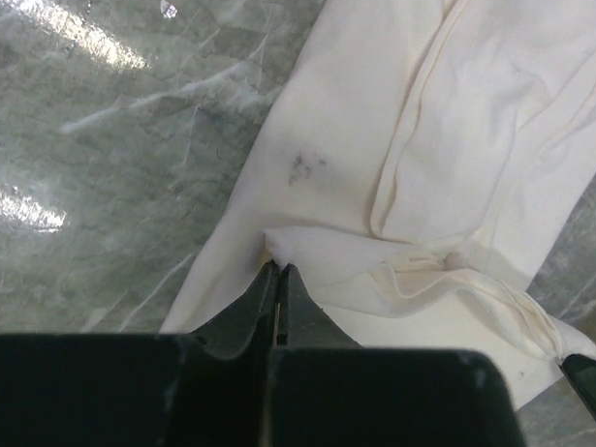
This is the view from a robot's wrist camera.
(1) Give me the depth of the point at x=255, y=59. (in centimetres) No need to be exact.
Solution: Its depth is about 18 cm.
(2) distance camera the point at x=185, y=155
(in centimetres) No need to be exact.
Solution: About 18 cm from the camera.
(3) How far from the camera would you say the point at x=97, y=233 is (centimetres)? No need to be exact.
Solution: Around 17 cm.
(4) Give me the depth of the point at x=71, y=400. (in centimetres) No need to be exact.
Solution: It's 3 cm away.
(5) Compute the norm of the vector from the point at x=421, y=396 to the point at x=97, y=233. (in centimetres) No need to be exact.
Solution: About 18 cm, straight-line.
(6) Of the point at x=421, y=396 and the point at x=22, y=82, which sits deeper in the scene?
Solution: The point at x=22, y=82, I'd say.
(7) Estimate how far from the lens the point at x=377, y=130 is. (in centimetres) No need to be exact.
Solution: 20 cm from the camera.
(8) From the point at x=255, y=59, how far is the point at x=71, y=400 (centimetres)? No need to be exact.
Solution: Around 17 cm.
